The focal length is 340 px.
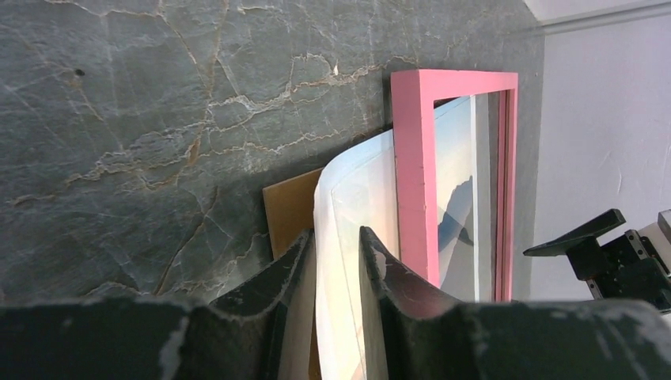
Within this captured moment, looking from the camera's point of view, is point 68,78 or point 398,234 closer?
point 68,78

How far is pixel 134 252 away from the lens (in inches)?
4.33

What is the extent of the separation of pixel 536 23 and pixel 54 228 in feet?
2.644

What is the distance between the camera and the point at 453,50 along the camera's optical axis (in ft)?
1.041

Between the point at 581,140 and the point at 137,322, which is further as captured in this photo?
the point at 581,140

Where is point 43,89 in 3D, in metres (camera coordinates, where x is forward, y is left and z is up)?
(0.089, 0.078, 0.027)

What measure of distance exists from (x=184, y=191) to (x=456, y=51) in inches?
11.72

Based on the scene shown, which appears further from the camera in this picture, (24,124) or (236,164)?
(236,164)

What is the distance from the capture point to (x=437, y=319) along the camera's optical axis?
0.040 metres

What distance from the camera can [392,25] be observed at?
228mm

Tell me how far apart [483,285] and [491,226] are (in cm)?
8.2

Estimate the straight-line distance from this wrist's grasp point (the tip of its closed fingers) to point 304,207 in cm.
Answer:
2.9

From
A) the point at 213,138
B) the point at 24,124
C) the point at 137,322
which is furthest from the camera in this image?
the point at 213,138

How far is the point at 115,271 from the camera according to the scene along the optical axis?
4.17 inches

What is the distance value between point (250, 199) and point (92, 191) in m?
0.058

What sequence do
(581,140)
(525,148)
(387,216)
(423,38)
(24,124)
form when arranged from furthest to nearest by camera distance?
(581,140) → (525,148) → (423,38) → (387,216) → (24,124)

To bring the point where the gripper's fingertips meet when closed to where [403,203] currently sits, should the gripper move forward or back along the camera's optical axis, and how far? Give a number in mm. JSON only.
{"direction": "forward", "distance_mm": 88}

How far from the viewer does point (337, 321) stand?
19.2 centimetres

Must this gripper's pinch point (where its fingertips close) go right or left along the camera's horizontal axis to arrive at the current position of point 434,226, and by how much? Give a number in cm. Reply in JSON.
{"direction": "right", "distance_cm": 6.8}

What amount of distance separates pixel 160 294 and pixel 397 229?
0.541 feet

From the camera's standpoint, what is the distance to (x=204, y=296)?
0.432 feet

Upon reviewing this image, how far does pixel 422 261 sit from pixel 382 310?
0.184m

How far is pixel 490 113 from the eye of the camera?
1.405ft

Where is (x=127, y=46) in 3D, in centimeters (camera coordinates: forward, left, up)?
(10.4, 6.5, 4.4)

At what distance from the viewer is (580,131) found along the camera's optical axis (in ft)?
2.594

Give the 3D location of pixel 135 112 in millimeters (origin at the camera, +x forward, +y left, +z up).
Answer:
(107, 65, 25)

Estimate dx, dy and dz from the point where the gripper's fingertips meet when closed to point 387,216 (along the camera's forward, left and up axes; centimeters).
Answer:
(8.3, -3.3, 0.1)
